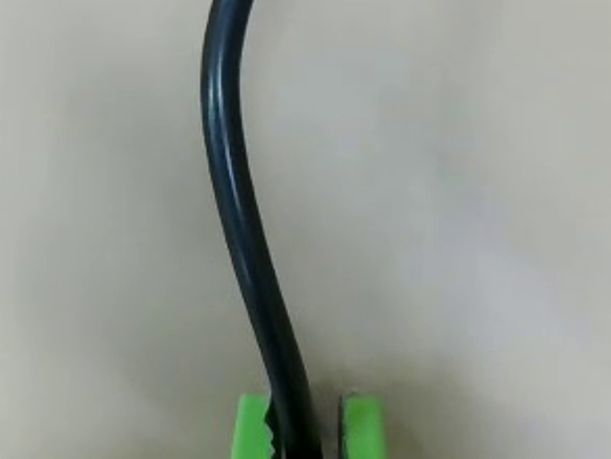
Tell me the distance from the viewpoint to the spot at pixel (255, 111).
16.0 centimeters
Along the viewing direction, how far away is the spot at pixel (63, 370)?
16.1 centimeters
Tell me the distance from the viewpoint to the spot at pixel (272, 307).
13.0 centimeters
